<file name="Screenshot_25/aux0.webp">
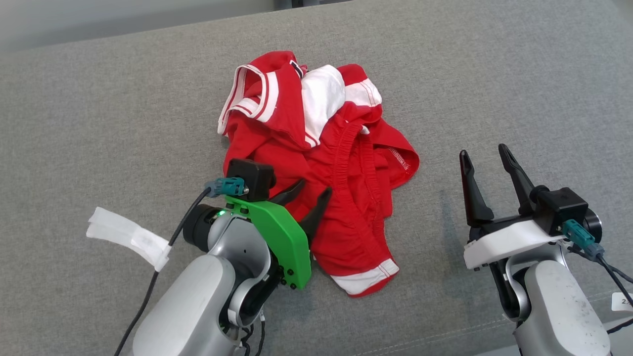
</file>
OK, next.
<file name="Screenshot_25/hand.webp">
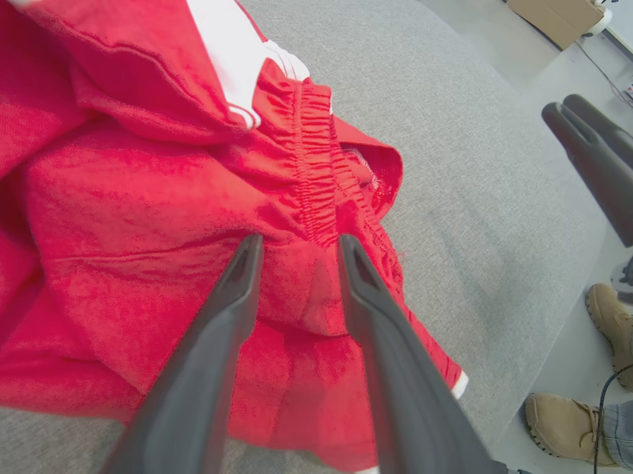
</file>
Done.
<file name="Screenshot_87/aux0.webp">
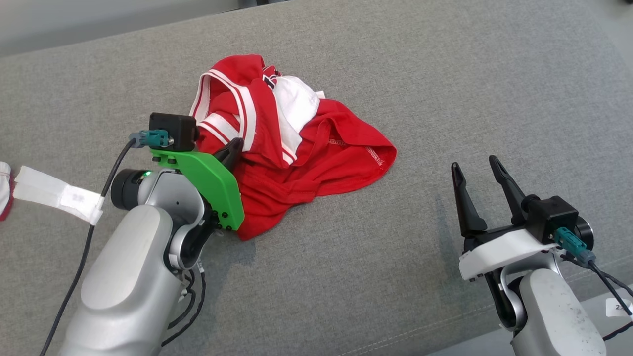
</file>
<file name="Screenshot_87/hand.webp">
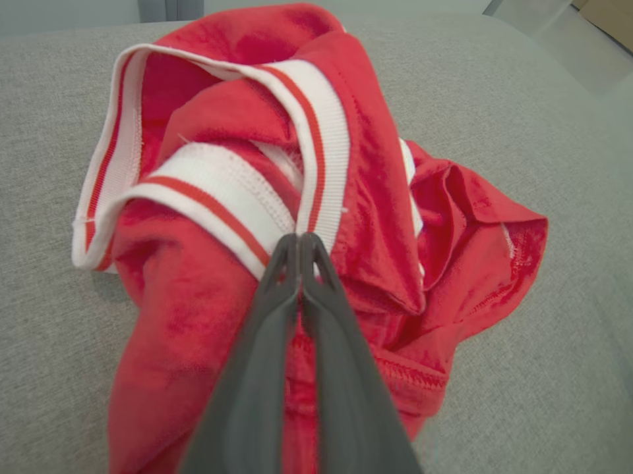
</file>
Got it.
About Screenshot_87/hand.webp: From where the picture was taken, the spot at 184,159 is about 9.5 cm away.
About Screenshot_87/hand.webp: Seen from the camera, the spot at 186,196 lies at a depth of 8.9 cm.
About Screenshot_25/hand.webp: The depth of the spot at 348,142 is 20.7 cm.
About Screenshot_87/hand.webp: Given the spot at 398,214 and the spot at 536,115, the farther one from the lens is the spot at 536,115.
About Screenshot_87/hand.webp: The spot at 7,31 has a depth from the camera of 36.9 cm.
